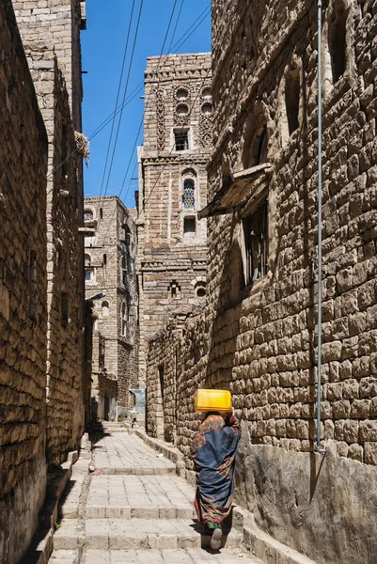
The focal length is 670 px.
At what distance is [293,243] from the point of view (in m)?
6.49

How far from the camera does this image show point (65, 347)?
36.0 feet

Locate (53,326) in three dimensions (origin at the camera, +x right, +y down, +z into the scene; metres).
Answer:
(-1.83, 0.60, 9.13)

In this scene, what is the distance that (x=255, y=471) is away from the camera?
24.2ft

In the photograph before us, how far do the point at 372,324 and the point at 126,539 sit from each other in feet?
13.3

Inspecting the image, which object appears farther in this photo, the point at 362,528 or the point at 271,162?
the point at 271,162

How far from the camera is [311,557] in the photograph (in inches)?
218

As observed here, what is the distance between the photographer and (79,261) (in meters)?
15.1

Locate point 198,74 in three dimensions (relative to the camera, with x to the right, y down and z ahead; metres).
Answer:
(0.44, -8.81, 28.67)

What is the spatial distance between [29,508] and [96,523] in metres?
2.28

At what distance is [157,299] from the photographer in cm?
2580

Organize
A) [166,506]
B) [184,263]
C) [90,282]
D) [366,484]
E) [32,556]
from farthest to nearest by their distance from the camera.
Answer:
1. [90,282]
2. [184,263]
3. [166,506]
4. [32,556]
5. [366,484]

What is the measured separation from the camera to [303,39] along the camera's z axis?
21.5ft

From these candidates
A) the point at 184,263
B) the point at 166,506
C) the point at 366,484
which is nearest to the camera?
the point at 366,484

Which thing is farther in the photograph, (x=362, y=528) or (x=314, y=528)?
(x=314, y=528)

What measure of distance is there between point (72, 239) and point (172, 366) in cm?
385

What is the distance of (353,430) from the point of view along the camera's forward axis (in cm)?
487

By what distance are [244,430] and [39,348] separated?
102 inches

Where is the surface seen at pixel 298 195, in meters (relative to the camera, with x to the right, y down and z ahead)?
(1.06, -0.84, 6.48)

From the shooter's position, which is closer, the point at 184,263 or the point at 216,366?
the point at 216,366

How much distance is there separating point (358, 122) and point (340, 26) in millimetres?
1156

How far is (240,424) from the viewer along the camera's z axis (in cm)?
819

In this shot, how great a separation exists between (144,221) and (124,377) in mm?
20984
